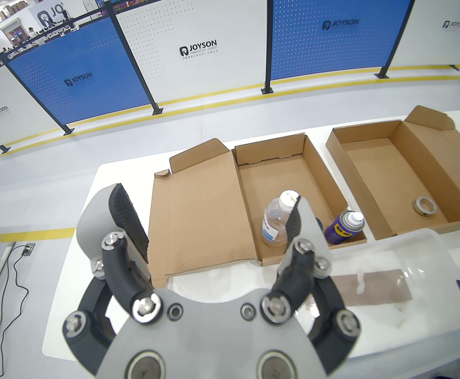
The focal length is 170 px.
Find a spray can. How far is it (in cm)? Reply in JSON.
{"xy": [349, 224], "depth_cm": 30.6}
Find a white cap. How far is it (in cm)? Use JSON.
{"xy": [288, 199], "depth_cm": 26.6}
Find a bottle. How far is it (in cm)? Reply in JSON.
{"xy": [277, 213], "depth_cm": 29.5}
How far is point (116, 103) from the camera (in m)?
2.251
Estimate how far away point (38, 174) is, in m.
2.003
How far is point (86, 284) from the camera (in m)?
0.431
